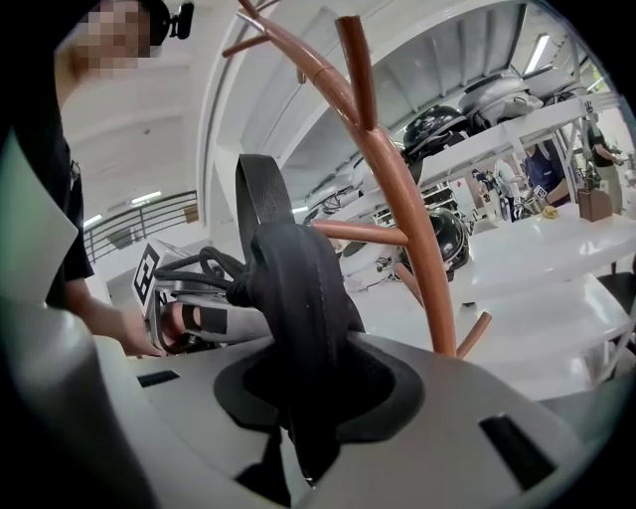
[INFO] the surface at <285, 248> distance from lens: 87 millimetres
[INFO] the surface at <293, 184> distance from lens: 1095 millimetres
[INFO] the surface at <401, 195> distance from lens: 117 millimetres
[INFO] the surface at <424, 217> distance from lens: 118 millimetres
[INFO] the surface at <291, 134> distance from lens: 1805 millimetres
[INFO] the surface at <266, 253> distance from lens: 85 millimetres
